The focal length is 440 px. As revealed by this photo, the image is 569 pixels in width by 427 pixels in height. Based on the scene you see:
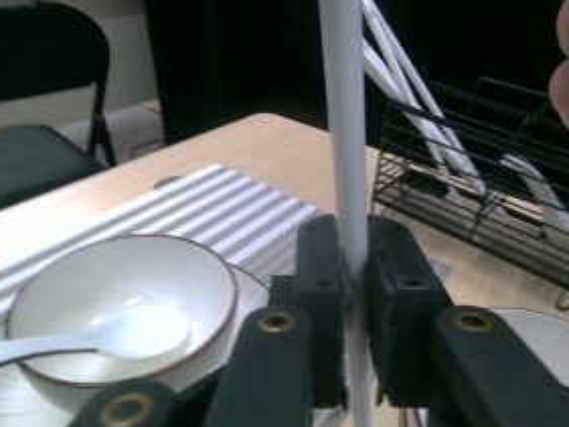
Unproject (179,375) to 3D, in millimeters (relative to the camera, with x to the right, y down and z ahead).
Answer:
(-49, 77, 208)

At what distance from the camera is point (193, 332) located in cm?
27.2

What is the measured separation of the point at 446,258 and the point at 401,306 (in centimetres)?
36.0

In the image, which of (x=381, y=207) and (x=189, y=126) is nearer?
(x=381, y=207)

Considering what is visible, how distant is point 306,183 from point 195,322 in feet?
0.89

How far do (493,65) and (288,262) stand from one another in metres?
0.74

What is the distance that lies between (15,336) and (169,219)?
0.22 metres

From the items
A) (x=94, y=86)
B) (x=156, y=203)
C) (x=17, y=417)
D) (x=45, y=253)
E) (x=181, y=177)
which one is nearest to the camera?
(x=17, y=417)

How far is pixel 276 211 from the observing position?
1.501 feet

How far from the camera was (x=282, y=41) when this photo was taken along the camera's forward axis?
131.2 centimetres

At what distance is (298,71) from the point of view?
4.330 feet

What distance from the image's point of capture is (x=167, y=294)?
0.941 ft

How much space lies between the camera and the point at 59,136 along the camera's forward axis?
1.10 m

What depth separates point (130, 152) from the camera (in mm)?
1829

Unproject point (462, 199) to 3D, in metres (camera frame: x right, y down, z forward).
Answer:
(0.186, -0.015, 0.449)

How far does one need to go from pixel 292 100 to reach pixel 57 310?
1.21 meters

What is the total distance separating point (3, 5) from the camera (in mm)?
692

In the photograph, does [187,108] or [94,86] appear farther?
[187,108]

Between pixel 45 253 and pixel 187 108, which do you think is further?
pixel 187 108

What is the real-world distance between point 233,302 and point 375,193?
0.833 ft

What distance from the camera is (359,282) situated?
0.09 metres

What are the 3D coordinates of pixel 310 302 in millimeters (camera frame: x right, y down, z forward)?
(5, 15, 75)

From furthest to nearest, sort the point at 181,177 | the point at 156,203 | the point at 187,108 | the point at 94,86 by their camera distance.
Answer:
1. the point at 187,108
2. the point at 94,86
3. the point at 181,177
4. the point at 156,203
